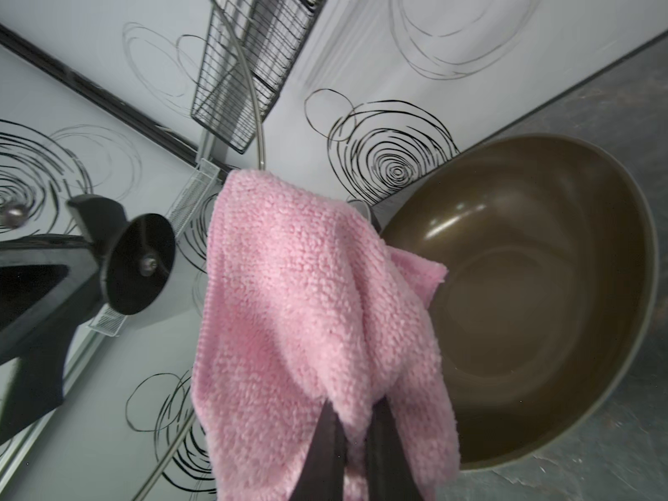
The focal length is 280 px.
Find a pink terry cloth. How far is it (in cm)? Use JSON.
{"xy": [317, 327], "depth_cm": 8.2}
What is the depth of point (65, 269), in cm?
16.1
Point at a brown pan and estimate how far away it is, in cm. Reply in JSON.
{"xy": [531, 216], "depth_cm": 29.7}
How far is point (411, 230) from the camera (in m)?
0.409
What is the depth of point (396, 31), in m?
0.432
